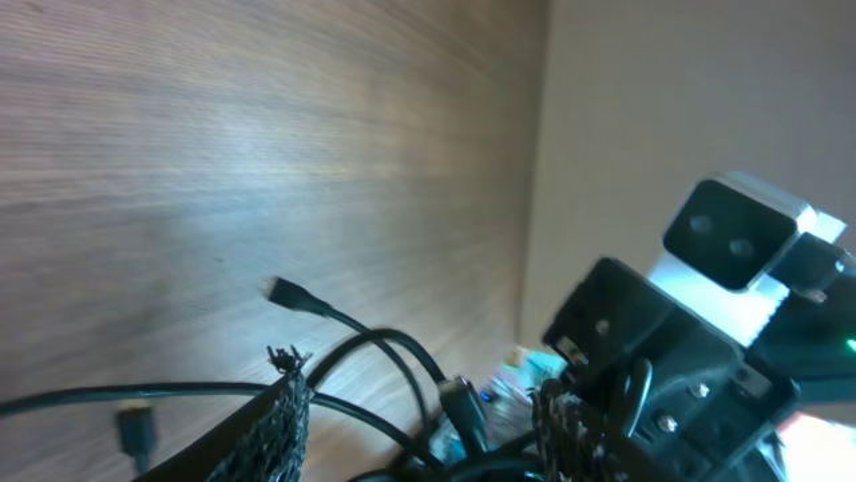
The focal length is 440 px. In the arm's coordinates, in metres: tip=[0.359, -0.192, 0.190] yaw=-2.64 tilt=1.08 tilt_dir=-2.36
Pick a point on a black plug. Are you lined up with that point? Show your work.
Black plug: at (135, 417)
Going straight down, the gripper lands at: (31, 268)
Offset right in the picture ≈ 0.034 m
Offset up in the picture ≈ -0.096 m
Picture right, in the arm's axes = (cos(yaw), sin(yaw)) = (cos(-2.64), sin(-2.64)) = (-0.877, -0.481)
Picture up, in the arm's axes = (-sin(yaw), cos(yaw)) = (0.481, -0.877)
Move = offset right · picture right + offset up · picture up = 0.034 · (-0.877, -0.481) + (-0.096) · (0.481, -0.877) = (-0.076, 0.068) m
Goal = tip + move = (0.359, -0.192) + (-0.076, 0.068) = (0.283, -0.124) m
Distance to move = √((-0.076)² + 0.068²) = 0.102 m
Lined up (within 0.02 m)? 0.102 ≥ 0.02, so no
